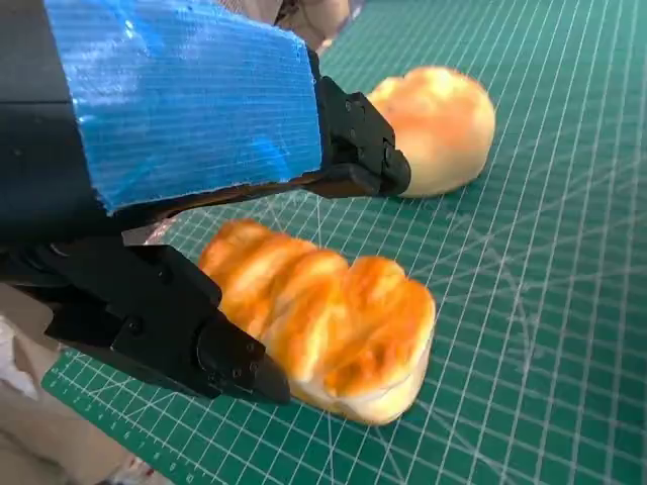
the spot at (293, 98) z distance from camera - 7.7 centimetres
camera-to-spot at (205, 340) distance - 8.9 centimetres
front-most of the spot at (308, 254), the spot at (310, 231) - the spot at (308, 254)
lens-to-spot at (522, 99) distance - 25.4 centimetres
